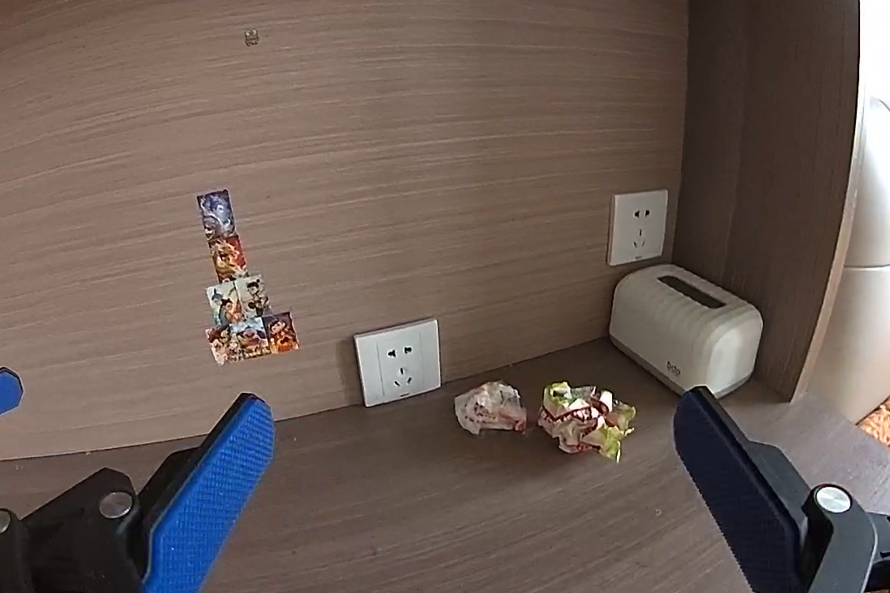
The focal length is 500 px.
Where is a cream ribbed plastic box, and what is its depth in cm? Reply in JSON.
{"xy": [684, 327], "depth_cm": 47.7}
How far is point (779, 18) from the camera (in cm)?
39.0
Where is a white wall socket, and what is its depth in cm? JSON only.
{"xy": [395, 360], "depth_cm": 49.0}
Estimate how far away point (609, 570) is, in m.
0.306
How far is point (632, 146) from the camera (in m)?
0.532
